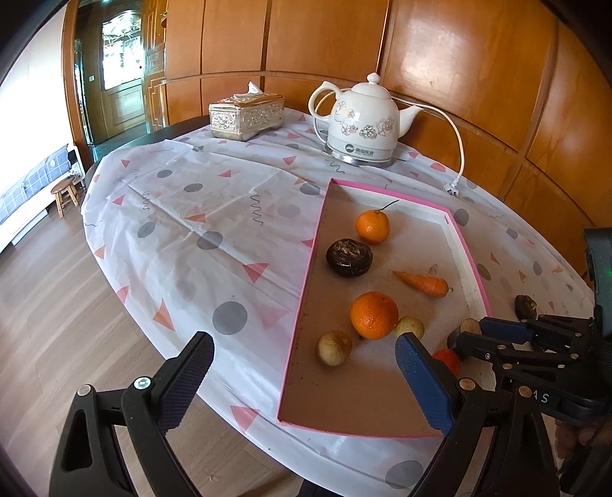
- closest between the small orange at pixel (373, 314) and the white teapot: small orange
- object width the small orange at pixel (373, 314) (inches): 1.5
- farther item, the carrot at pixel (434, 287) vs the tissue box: tissue box
